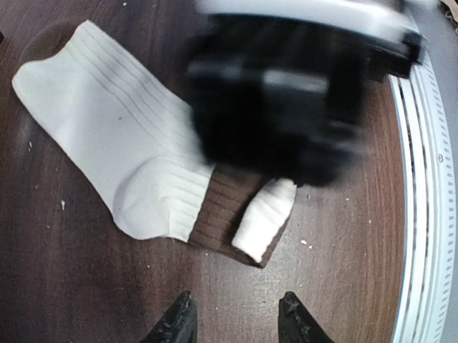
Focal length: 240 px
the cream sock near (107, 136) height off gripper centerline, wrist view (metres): 0.055 up
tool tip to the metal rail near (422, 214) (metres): 0.232
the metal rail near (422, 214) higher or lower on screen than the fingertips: higher
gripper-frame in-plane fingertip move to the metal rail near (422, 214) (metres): 0.201 right / 0.034 down
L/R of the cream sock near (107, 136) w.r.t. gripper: left
